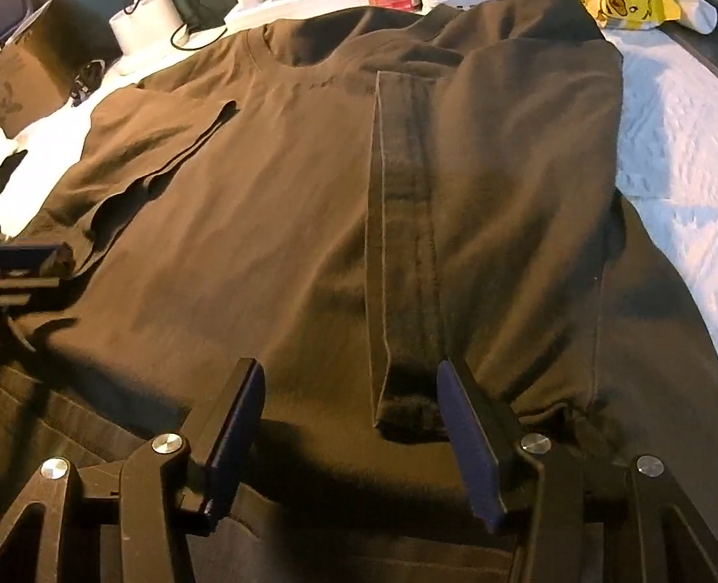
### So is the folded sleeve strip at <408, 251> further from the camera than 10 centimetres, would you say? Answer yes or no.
yes

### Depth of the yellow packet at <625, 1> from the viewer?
19.6 centimetres or so.

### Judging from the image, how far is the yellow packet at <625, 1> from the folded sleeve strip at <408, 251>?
approx 27.6 centimetres

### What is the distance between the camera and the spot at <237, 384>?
Around 9.9 centimetres.

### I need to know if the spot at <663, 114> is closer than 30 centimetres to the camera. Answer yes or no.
yes

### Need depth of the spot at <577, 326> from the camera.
Around 11.6 centimetres.

